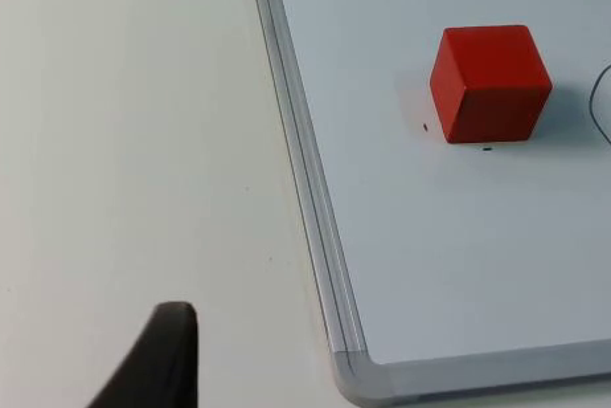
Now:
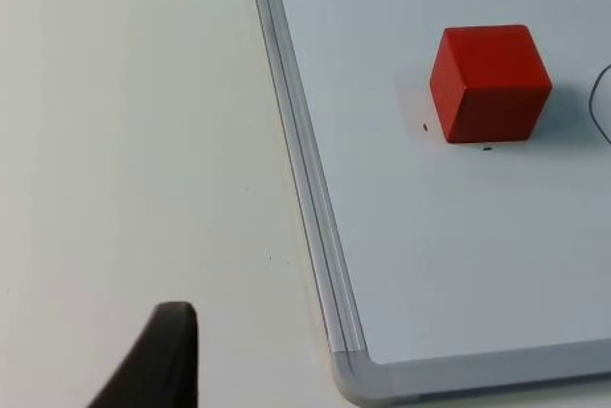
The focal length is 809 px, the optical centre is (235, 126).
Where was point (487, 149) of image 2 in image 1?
[487, 149]
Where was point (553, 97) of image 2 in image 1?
[553, 97]
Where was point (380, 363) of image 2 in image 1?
[380, 363]
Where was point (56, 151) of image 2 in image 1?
[55, 151]
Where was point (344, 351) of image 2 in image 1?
[344, 351]
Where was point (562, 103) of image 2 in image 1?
[563, 104]
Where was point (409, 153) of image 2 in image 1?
[409, 153]
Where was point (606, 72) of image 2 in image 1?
[606, 72]
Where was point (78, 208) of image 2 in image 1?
[78, 208]
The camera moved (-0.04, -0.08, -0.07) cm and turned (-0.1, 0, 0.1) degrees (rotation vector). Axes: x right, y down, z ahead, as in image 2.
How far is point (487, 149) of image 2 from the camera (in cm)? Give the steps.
In image 1: (487, 149)
Lens distortion: small
Without the rotation = (487, 149) rotated by (0.1, 0, -0.1) degrees = (487, 147)
Shift in y = 147 − 149 = -2 px, too small to triangulate
Depth ≈ 48.3 cm
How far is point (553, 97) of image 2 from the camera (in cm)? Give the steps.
In image 1: (553, 97)
Lens distortion: small
Without the rotation = (553, 97) rotated by (0.1, 0, -0.1) degrees = (553, 95)
Shift in y = 95 − 97 = -2 px, too small to triangulate
Depth ≈ 51.0 cm
